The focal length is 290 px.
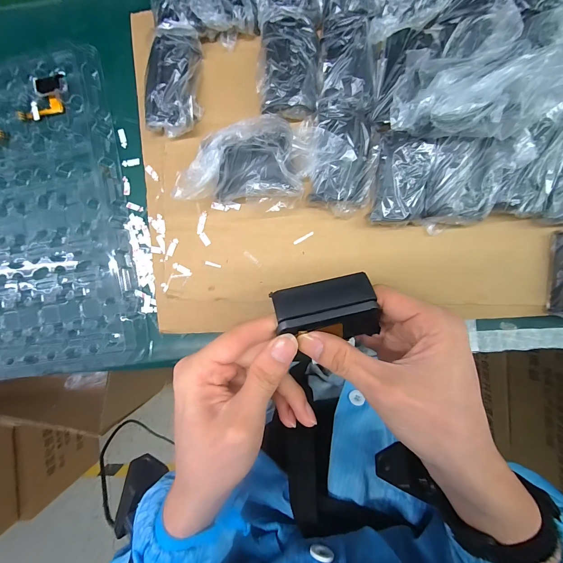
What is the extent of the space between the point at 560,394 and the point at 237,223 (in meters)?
0.69

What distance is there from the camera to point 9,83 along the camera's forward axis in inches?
11.19

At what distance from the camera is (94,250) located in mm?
287

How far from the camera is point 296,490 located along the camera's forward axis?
12.36 inches

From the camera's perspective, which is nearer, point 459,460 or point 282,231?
point 459,460

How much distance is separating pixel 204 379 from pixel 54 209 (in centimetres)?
24.6

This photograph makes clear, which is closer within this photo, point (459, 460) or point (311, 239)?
point (459, 460)

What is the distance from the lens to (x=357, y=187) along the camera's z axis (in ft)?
0.78

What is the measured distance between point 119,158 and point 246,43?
158mm

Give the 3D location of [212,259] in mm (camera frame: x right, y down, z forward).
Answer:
(-64, -21, 272)

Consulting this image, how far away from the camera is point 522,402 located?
2.090ft

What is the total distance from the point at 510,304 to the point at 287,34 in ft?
0.97

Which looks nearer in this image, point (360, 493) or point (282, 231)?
point (282, 231)

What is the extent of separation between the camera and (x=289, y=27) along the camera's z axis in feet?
0.77

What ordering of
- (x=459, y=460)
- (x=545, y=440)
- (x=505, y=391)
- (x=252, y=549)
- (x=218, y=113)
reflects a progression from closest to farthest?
(x=459, y=460) < (x=218, y=113) < (x=252, y=549) < (x=545, y=440) < (x=505, y=391)

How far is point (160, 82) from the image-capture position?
24.5 centimetres

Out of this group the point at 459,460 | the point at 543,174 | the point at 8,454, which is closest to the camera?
the point at 459,460

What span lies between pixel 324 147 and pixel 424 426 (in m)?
0.21

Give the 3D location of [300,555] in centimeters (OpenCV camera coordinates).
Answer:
(1.6, 23.5, 25.2)

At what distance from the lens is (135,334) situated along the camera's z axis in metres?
0.29

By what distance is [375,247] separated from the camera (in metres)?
0.27

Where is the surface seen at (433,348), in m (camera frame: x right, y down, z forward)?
(0.092, 0.040, 0.176)

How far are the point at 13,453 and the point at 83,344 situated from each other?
792 millimetres
